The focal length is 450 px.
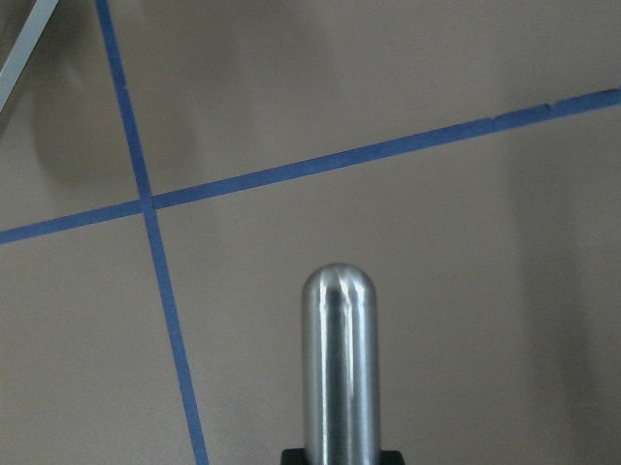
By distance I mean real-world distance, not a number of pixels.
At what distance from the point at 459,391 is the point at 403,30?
22.4 centimetres

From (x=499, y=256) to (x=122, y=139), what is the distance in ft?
0.86

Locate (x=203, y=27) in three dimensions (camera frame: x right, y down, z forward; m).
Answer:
(-0.072, -0.139, 0.301)

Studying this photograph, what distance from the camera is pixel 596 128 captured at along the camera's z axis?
25.6 cm

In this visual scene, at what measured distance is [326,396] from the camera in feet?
0.42

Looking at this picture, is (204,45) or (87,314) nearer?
(204,45)

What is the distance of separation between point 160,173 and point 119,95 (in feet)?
0.21

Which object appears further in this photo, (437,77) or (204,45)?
(204,45)

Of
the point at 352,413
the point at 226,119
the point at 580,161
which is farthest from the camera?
the point at 226,119

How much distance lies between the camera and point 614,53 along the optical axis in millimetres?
252

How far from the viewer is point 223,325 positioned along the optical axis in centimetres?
30.6

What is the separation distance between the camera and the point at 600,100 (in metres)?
0.25

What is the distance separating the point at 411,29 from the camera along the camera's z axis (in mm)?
274

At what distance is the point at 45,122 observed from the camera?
329 mm

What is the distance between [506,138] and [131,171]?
9.71 inches

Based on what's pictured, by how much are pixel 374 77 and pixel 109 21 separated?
0.19 meters

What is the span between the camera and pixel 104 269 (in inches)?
12.74

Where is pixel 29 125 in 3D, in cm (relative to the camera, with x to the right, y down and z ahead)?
(-20.7, -8.1, 33.2)

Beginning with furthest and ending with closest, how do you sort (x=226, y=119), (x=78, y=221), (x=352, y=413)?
1. (x=78, y=221)
2. (x=226, y=119)
3. (x=352, y=413)

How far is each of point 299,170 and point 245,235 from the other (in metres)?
0.06

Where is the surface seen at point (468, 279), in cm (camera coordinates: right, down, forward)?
(9.5, 2.7, 27.3)

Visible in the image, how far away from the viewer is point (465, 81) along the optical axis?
0.27 meters

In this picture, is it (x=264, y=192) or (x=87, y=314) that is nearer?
(x=264, y=192)
